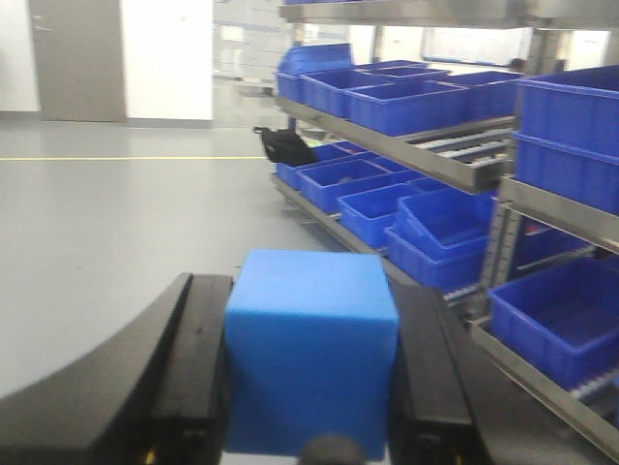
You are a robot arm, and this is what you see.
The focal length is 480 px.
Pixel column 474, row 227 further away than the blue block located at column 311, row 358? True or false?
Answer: true
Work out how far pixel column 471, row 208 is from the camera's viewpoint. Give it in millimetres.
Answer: 2175
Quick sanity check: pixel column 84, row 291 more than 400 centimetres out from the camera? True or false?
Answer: false
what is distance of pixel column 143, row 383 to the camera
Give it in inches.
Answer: 3.0
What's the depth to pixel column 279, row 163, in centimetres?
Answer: 294.7
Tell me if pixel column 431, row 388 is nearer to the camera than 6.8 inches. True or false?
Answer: true
